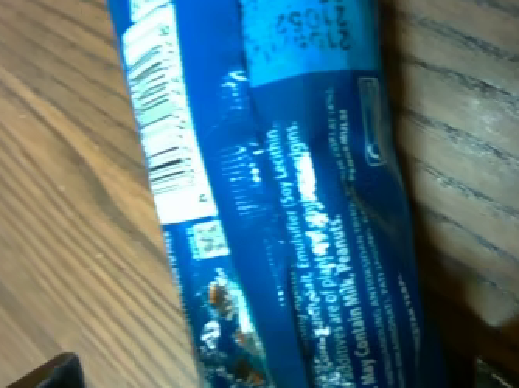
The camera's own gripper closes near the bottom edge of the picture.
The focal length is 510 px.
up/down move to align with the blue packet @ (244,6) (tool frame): up 0.065 m
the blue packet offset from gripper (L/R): left 0.005 m
